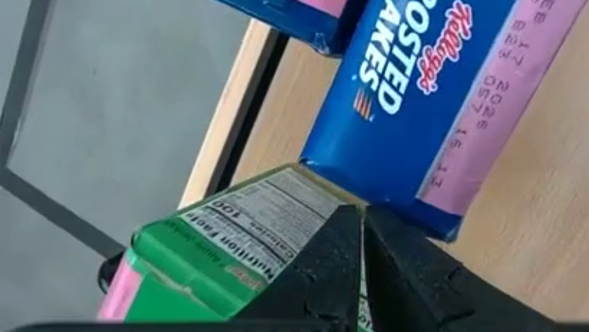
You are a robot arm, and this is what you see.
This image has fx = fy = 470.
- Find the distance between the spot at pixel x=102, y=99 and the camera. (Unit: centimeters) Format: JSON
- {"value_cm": 135.3}
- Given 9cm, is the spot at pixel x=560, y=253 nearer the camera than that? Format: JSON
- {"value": false}
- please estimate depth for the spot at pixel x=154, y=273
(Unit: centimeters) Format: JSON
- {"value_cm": 12.6}
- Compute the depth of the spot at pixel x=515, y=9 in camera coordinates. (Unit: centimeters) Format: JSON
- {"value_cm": 8.5}
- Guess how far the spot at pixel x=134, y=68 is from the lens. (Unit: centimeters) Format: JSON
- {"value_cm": 129.7}
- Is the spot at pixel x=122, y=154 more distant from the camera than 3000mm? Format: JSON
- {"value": false}
